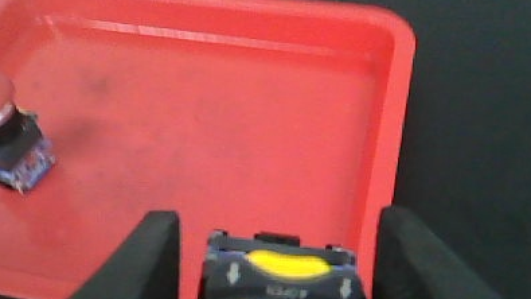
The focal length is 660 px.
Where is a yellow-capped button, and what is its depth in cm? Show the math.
Position in the image: (285, 266)
Edge pixels: (250, 260), (328, 271)
Size in pixels = sqrt((328 - 250)^2 + (271 - 260)^2) = 79 px
Actual size: about 1.4 cm
Distance from the camera = focal length * actual size / size in pixels = 660 * 1.4 / 79 = 11.7 cm
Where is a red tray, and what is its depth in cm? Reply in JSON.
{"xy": [243, 113], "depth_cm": 46.6}
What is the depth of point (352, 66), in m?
0.493
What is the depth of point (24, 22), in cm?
54.1
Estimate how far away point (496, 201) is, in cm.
40.4
